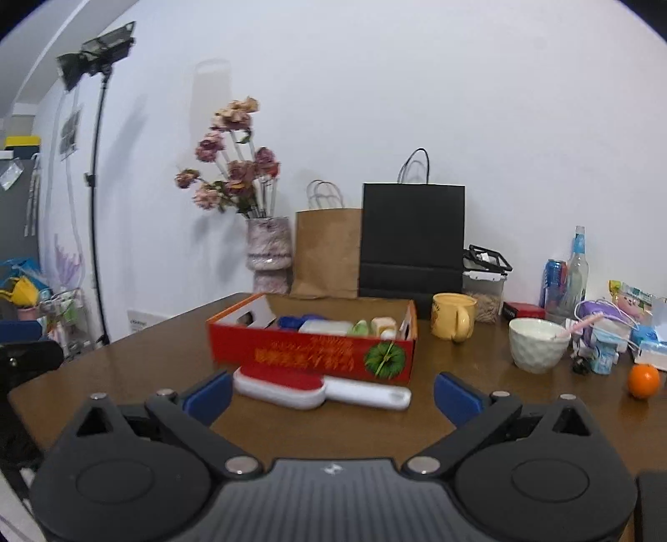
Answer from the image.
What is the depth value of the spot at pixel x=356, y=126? Approx. 78.7 cm.
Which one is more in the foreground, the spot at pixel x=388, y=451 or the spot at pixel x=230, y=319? The spot at pixel x=388, y=451.
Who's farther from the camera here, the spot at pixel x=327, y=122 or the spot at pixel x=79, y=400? The spot at pixel x=327, y=122.
